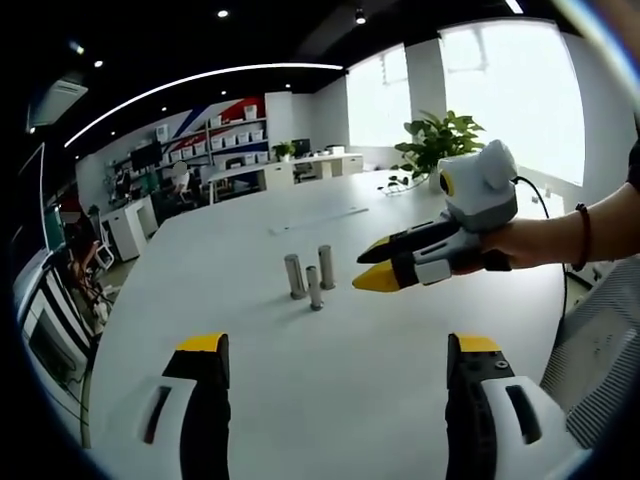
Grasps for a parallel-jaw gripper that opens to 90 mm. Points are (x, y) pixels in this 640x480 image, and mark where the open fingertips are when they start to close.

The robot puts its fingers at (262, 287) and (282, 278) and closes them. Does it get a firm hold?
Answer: No

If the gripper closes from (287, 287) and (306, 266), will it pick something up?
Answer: Yes

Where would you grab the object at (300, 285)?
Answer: [[280, 278], [309, 273]]

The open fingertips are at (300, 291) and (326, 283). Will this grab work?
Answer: Yes

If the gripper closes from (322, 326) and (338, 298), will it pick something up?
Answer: No

